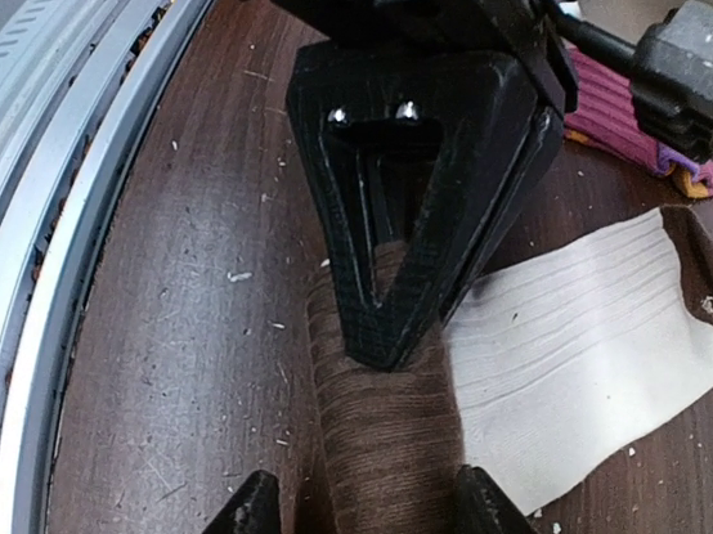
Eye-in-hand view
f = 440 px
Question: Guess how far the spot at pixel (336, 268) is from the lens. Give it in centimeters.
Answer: The spot at pixel (336, 268) sits about 11.4cm away.

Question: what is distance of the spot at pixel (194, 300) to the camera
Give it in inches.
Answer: It's about 5.4in away.

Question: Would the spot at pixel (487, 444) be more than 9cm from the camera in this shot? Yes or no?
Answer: yes

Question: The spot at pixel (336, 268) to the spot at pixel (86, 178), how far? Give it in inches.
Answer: Approximately 4.5in.

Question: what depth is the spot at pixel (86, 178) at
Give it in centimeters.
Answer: Roughly 14.9cm from the viewpoint.

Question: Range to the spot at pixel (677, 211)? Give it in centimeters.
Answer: Somewhere near 16.0cm.

